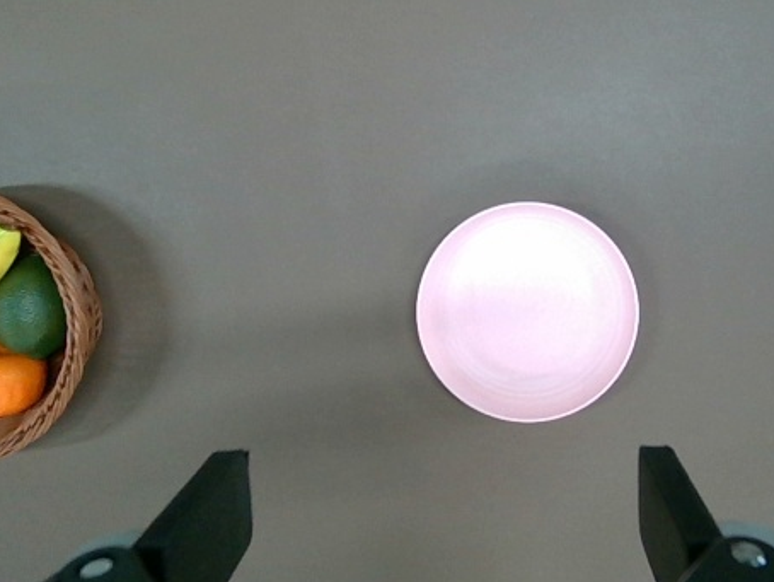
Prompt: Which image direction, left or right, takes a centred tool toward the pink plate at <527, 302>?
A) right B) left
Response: A

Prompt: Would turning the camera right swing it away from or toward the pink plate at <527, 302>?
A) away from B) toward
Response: B

